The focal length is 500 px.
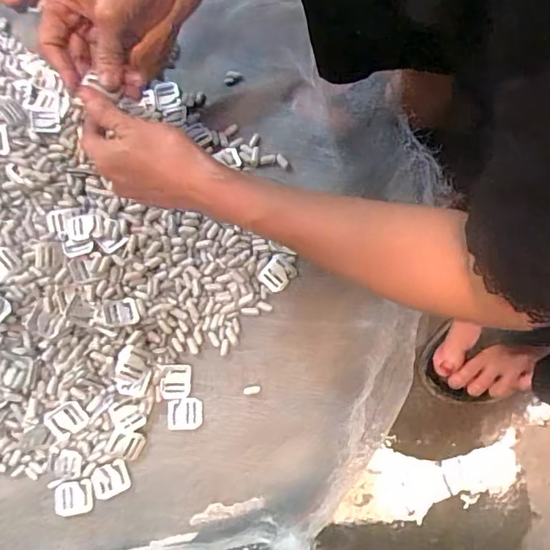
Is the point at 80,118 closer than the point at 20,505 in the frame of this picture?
No

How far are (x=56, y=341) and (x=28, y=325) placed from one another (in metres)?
0.032

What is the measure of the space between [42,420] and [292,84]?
45.0cm

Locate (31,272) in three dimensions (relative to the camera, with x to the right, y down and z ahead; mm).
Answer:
(-249, -3, 508)

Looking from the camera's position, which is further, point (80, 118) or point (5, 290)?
point (80, 118)

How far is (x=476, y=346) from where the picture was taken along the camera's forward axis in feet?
1.602

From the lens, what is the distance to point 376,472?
0.493m

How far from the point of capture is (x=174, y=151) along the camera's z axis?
0.347m

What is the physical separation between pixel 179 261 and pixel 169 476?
8.60 inches

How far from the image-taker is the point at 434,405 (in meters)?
0.496

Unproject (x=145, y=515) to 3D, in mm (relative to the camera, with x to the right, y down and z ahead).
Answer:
(-124, 232, 479)

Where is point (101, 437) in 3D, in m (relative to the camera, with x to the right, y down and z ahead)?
(-0.172, 0.161, 0.493)

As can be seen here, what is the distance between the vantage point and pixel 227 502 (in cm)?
47.9

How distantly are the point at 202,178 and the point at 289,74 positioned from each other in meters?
0.300

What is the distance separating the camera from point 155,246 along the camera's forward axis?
535mm

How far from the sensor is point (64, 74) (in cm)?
37.7

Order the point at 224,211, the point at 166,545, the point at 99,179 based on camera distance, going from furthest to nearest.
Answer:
the point at 99,179 → the point at 166,545 → the point at 224,211

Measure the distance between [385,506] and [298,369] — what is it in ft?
0.515

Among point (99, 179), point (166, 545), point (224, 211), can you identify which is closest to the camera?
point (224, 211)

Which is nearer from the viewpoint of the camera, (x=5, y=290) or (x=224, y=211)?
(x=224, y=211)

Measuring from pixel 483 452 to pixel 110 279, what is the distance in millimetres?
415

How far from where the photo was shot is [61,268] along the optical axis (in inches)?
20.28

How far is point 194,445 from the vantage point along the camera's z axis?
0.502m
